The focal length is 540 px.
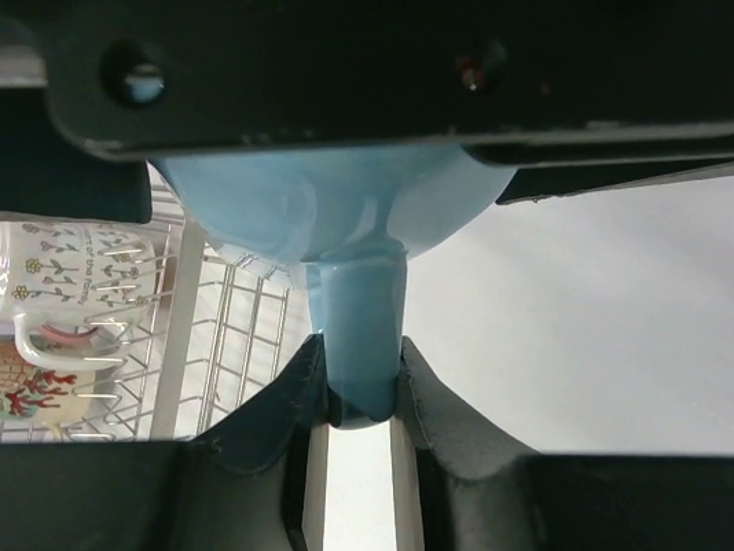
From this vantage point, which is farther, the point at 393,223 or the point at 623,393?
the point at 623,393

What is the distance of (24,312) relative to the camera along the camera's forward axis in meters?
0.404

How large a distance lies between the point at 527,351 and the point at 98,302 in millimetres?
346

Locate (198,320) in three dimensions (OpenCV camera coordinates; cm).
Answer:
(-14.4, 3.9, 45.7)

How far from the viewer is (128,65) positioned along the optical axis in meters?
0.050

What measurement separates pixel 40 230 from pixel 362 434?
0.298 meters

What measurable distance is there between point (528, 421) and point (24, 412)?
19.01 inches

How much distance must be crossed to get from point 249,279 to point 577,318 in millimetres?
254

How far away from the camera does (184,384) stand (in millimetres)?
463

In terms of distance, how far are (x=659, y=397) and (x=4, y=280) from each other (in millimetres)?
428

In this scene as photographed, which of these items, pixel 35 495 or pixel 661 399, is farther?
pixel 661 399

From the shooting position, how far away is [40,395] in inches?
19.98

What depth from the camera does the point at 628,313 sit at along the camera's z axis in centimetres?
23.1

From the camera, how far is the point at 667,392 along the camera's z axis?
218 millimetres

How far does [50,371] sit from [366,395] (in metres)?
0.511

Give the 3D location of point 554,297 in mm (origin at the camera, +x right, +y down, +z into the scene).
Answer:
(88, 10, 254)

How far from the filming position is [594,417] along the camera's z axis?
0.775ft

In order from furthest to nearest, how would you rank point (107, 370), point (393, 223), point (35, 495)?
point (107, 370) > point (393, 223) > point (35, 495)

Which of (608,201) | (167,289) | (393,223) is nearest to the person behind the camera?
(393,223)

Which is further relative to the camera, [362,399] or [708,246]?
[708,246]

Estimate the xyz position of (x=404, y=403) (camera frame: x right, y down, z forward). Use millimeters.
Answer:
(7, 23, 96)

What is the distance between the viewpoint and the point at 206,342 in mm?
446

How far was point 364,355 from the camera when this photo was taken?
0.105 m
